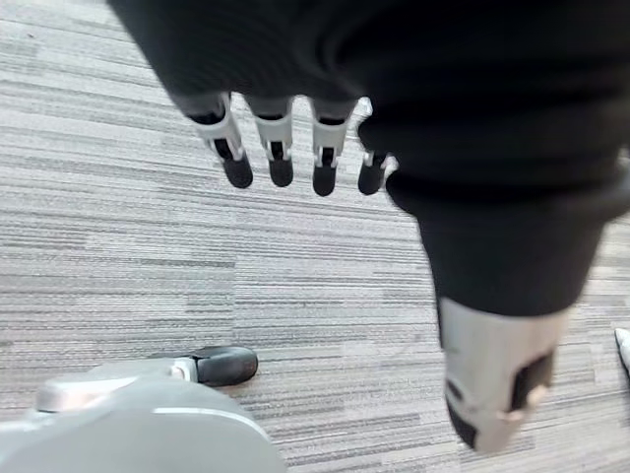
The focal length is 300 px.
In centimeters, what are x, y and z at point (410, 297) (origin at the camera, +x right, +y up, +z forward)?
(19.1, -11.0, 65.2)

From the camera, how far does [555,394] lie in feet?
2.320

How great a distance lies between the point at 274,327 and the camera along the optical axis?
566 millimetres

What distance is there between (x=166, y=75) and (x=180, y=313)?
529 mm

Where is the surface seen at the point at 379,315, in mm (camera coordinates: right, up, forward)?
(117, -145, 624)

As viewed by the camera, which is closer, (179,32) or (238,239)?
(179,32)

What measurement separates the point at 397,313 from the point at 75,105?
0.748m

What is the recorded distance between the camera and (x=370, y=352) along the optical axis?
605 millimetres

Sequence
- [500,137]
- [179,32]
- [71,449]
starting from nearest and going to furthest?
1. [500,137]
2. [179,32]
3. [71,449]

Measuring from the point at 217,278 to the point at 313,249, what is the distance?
0.195m

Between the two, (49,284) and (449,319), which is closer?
(449,319)

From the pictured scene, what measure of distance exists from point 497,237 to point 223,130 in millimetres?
123

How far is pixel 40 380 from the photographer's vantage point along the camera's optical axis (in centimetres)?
46.3

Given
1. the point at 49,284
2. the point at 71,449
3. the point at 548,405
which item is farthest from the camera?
the point at 548,405

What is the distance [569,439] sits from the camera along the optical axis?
69.3 cm

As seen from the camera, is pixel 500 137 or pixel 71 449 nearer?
pixel 500 137

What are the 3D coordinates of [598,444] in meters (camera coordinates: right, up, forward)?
(0.662, -0.478, 0.712)

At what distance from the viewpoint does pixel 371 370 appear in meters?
0.598

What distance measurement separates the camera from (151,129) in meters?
0.585

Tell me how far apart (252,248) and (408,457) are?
507 mm

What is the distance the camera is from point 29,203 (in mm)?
511

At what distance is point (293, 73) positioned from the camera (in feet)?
0.232

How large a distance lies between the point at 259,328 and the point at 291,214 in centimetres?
23.6
